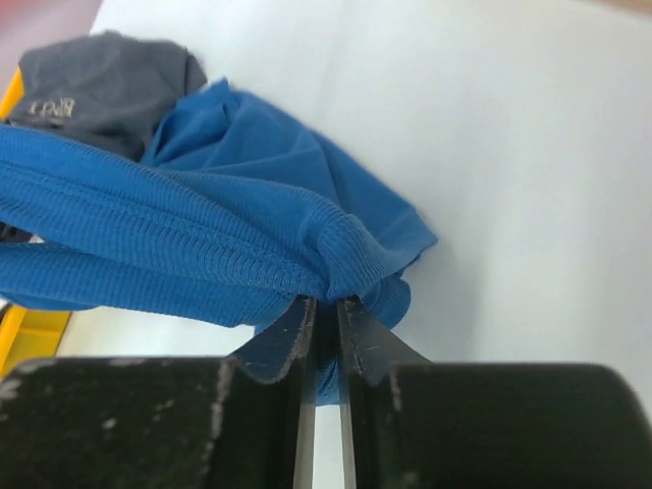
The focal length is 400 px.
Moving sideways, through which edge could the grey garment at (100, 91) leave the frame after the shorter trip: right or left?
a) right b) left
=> b)
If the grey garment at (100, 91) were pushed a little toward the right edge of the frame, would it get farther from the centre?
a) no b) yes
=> a)
